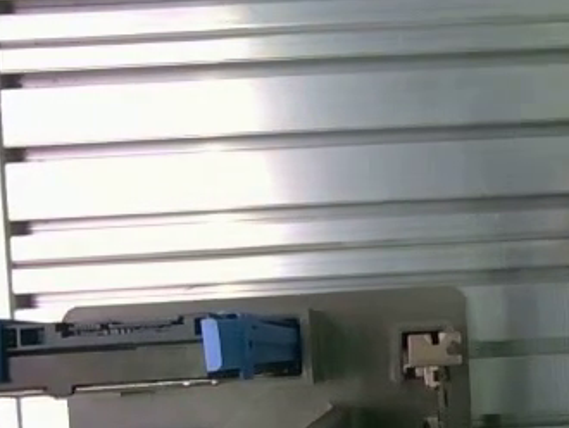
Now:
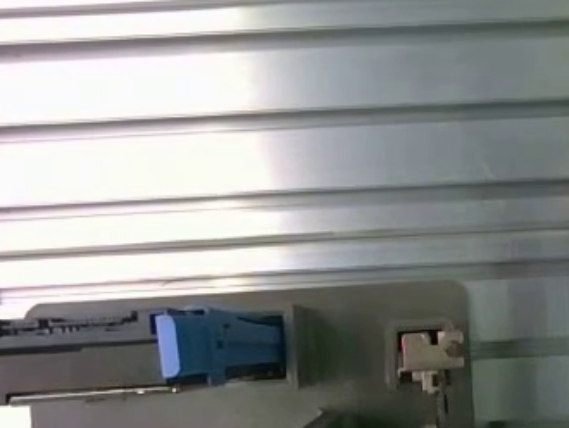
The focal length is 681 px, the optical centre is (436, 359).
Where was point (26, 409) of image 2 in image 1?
[64, 402]
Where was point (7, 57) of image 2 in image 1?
[45, 83]
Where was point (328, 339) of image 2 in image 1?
[339, 339]
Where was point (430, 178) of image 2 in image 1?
[431, 193]
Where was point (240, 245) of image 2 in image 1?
[258, 254]
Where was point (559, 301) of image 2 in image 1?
[549, 304]
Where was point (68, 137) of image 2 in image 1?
[101, 155]
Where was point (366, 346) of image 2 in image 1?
[373, 345]
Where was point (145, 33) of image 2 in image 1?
[172, 60]
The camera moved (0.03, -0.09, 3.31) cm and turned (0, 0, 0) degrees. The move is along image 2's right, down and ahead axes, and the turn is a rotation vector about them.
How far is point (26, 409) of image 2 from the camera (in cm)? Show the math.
Same point in image 1: (64, 402)
Lens distortion: small
Without the rotation = (64, 402) rotated by (0, 0, 0) degrees = (64, 402)
Parallax in x = 64 - 26 = 38 px
Pixels from centre = 64 - 436 = -372 px
Depth = (focal length * move right - pixels from centre * move ahead) / parallax = (681 * 0.03 - (-372) * 3.31) / 38 = (20.43 - (-1231.32)) / 38 = 1251.75 / 38 = 32.9 cm
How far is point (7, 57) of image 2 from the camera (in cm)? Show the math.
Same point in image 1: (45, 83)
Lens distortion: too large to triangulate
Depth: about 33.6 cm
